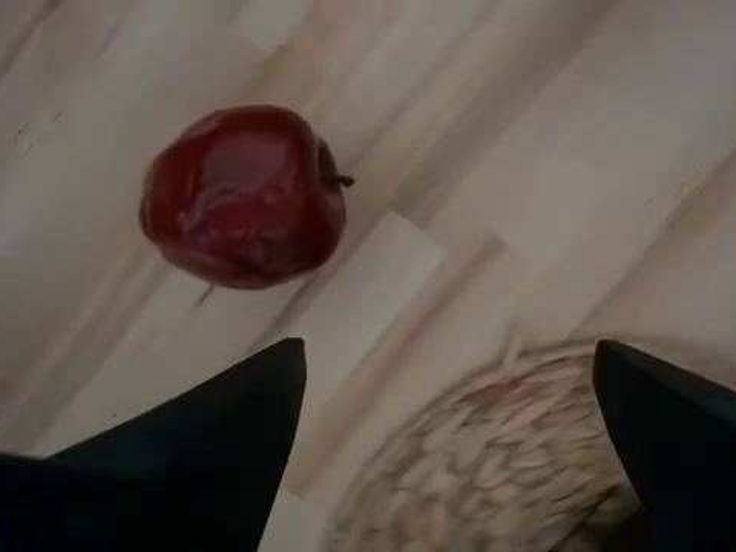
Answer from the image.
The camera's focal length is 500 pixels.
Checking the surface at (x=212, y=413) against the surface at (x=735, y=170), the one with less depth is the surface at (x=212, y=413).
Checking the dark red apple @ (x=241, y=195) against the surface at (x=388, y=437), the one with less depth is the dark red apple @ (x=241, y=195).
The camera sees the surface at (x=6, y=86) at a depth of 25.7 centimeters.
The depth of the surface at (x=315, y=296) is 28.6 centimeters.
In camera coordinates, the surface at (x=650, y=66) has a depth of 26.1 centimeters.
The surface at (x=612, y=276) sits 28.8 centimeters from the camera.
